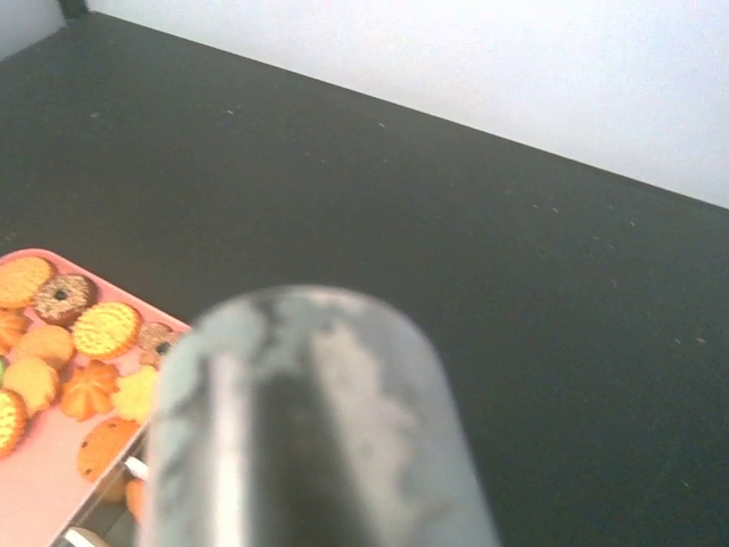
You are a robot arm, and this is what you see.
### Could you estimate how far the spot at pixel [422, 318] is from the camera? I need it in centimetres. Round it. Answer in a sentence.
The scene depth at the spot at pixel [422, 318] is 40cm.

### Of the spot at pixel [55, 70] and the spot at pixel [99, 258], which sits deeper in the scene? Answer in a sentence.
Out of the spot at pixel [55, 70] and the spot at pixel [99, 258], the one further from the camera is the spot at pixel [55, 70].

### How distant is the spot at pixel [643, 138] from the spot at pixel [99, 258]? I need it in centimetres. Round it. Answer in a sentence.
The actual distance between the spot at pixel [99, 258] and the spot at pixel [643, 138] is close to 54cm.

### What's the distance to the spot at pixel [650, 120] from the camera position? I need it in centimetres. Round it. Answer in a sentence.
The distance between the lens and the spot at pixel [650, 120] is 51cm.

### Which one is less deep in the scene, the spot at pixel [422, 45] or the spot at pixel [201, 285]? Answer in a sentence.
Checking the spot at pixel [422, 45] against the spot at pixel [201, 285], the one with less depth is the spot at pixel [201, 285].

